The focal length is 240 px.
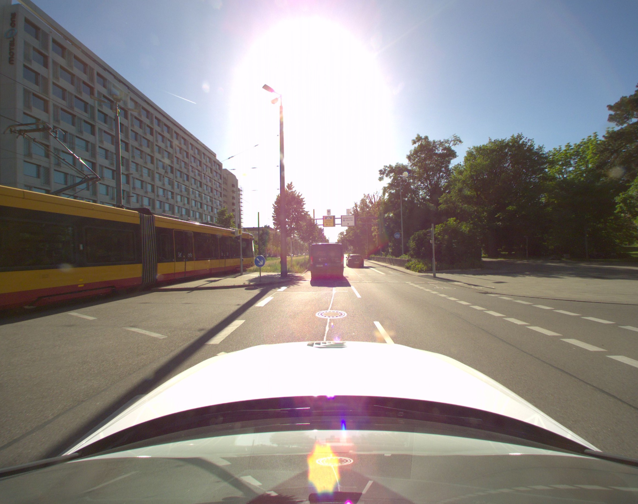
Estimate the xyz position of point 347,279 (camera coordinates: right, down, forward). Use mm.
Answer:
(1465, 1688, 14266)

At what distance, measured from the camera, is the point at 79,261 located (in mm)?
7626

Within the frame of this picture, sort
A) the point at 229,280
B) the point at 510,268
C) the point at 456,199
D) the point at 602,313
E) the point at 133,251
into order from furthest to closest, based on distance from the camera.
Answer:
1. the point at 456,199
2. the point at 510,268
3. the point at 229,280
4. the point at 133,251
5. the point at 602,313

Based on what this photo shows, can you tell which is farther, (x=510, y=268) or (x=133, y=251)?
(x=510, y=268)

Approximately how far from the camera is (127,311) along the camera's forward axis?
6448mm

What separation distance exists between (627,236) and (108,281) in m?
55.6

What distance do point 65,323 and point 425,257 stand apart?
2084cm

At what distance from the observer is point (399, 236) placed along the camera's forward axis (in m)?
25.6

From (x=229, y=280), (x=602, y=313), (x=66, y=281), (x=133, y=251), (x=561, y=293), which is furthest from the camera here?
(x=229, y=280)

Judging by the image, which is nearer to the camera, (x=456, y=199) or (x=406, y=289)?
(x=406, y=289)

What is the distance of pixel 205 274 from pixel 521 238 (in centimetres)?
5338

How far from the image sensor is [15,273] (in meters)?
6.00

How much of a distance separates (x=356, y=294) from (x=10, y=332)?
28.3ft

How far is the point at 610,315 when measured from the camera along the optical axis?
5623 mm

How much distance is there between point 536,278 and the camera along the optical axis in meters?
12.5

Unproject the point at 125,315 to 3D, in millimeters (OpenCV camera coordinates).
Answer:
(-5061, 1625, 6100)

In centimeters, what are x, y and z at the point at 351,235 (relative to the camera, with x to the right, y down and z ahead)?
(830, -430, 7012)

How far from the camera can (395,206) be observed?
33091 mm

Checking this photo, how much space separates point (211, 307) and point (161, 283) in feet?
19.5

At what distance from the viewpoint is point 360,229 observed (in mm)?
54851

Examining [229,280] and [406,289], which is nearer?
[406,289]

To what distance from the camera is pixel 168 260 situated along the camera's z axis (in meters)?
11.1

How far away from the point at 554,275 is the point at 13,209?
21.7m
